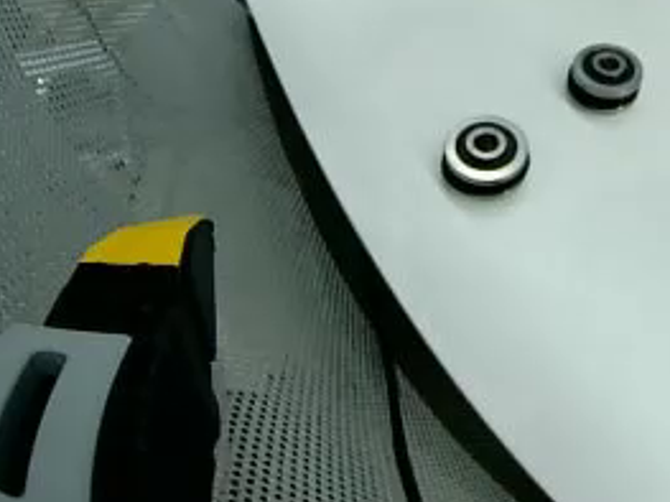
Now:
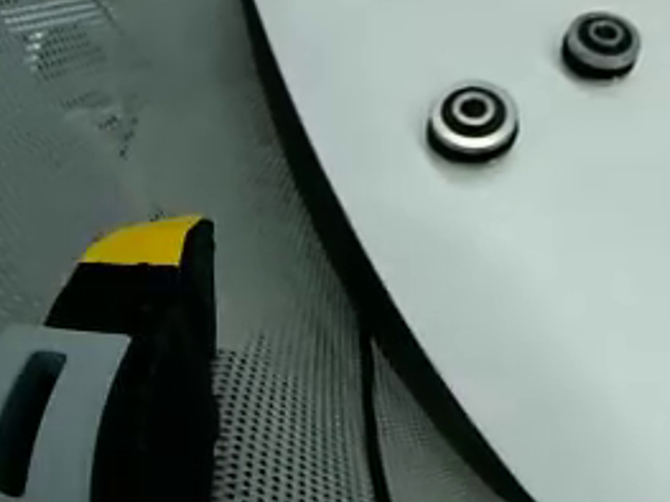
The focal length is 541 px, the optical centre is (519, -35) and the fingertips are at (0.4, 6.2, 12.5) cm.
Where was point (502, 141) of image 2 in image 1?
[515, 173]
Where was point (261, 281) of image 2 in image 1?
[281, 319]
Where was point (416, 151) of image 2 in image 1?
[432, 185]
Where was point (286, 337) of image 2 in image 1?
[310, 374]
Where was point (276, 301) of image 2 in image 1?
[297, 339]
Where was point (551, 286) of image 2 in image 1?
[568, 312]
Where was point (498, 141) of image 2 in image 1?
[510, 173]
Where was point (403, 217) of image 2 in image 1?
[422, 249]
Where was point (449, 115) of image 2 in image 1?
[463, 150]
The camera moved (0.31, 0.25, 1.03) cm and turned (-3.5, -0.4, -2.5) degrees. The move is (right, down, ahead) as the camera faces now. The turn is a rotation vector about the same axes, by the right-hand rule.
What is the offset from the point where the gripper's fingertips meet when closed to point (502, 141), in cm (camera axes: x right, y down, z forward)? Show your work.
In image 1: (515, 173)
Lens distortion: small
Corrected for the turn = (515, 173) rotated by (3.5, 0.4, 2.5) degrees = (511, 136)
Disparity in x = 511 - 502 = 9 px, too small to triangulate
Depth ≈ 24.1 cm
Right of the camera ≈ -0.8 cm
Down from the camera ≈ 8.2 cm
Offset = (right, down, depth) - fingertips = (-0.8, 8.2, 24.1) - (0.4, 6.2, 12.5) = (-1.2, 2.0, 11.6) cm
Is that point where the fingertips would close? no
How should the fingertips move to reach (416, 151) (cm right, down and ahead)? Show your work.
In image 1: (432, 185)
Lens distortion: too large to triangulate
Depth ≈ 25.1 cm
Right of the camera ≈ -5.0 cm
Down from the camera ≈ 9.2 cm
Offset = (right, down, depth) - fingertips = (-5.0, 9.2, 25.1) - (0.4, 6.2, 12.5) = (-5.4, 3.0, 12.6) cm
Is that point where the fingertips would close? no
